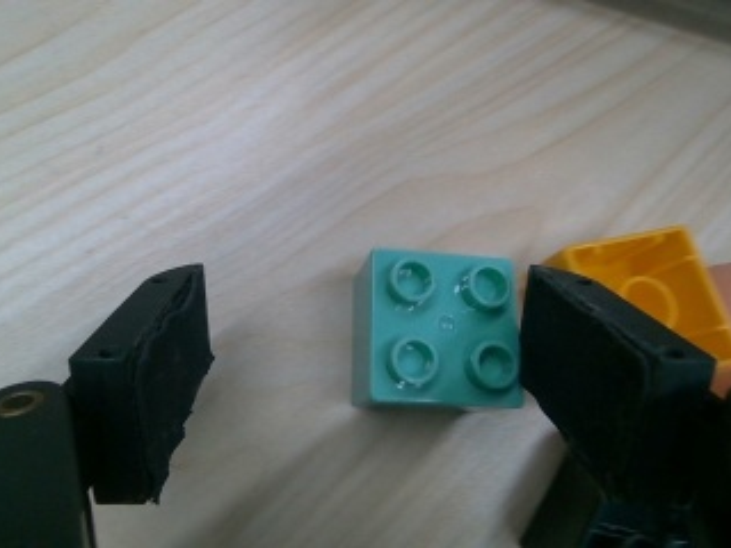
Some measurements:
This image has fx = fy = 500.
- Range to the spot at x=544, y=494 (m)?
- 0.116 m, roughly.
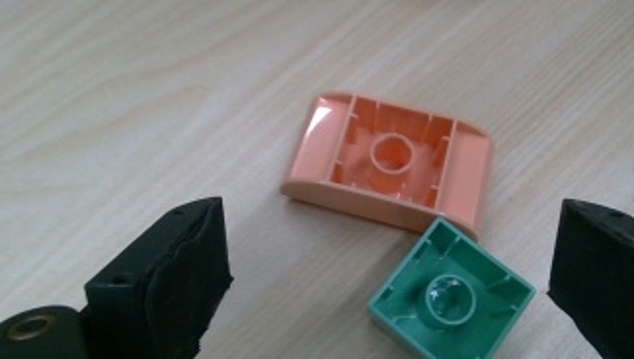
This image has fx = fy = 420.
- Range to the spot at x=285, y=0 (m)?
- 0.178 m, roughly.
